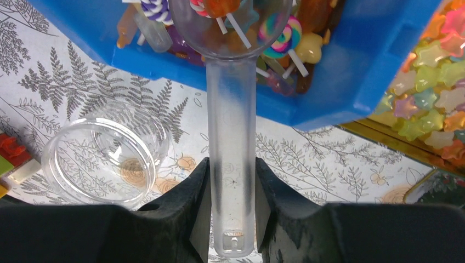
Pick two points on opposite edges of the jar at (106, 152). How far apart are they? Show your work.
Physical span ≈ 12.5 cm
Opposite edges: (45, 146), (163, 159)
Span in the image = sqrt((163 - 45)^2 + (159 - 146)^2) = 119 px
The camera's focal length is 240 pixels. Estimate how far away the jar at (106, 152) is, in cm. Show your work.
Distance = focal length * physical span / span in the image = 240 * 12.5 / 119 = 25.2 cm
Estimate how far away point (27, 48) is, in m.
0.207
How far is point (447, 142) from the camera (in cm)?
21.4
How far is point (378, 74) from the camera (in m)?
0.095
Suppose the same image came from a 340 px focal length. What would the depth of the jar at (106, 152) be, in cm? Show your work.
Distance = focal length * physical span / span in the image = 340 * 12.5 / 119 = 35.7 cm
